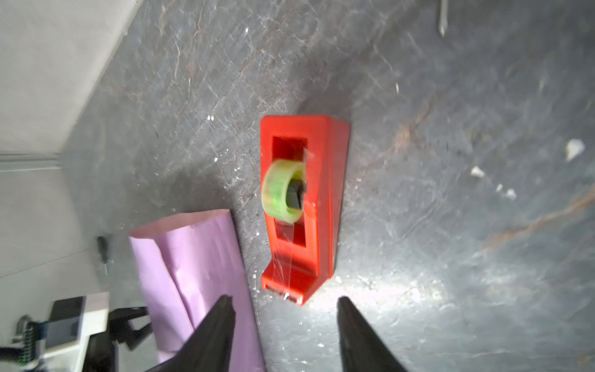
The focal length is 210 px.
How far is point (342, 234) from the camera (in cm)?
21.8
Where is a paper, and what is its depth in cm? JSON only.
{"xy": [184, 248], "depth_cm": 23.2}
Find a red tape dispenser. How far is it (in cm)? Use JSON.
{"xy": [302, 142], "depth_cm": 16.3}
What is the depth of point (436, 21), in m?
0.157
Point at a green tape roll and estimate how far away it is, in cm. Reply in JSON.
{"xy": [286, 169], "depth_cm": 16.1}
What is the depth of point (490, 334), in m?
0.168
